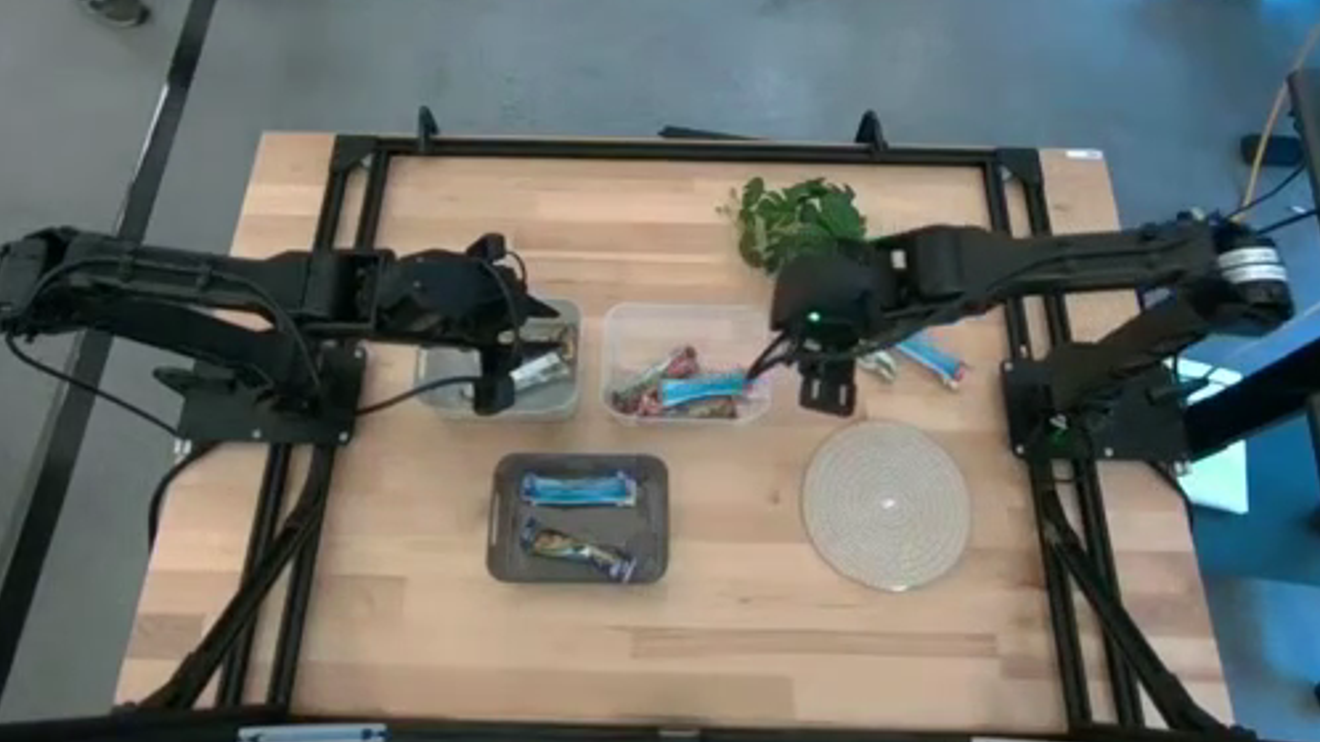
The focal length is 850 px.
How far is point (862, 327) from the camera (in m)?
0.773
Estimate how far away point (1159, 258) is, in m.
0.650
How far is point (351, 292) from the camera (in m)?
0.754
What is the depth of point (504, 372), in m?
0.820
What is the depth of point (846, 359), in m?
0.846
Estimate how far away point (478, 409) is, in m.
0.830
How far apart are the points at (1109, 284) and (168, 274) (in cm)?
77.3
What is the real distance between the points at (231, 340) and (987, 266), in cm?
73.6
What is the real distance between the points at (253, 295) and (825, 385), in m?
0.524
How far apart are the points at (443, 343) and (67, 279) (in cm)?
30.8
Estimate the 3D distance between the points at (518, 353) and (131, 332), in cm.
36.3
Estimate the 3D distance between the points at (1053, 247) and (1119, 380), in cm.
29.2
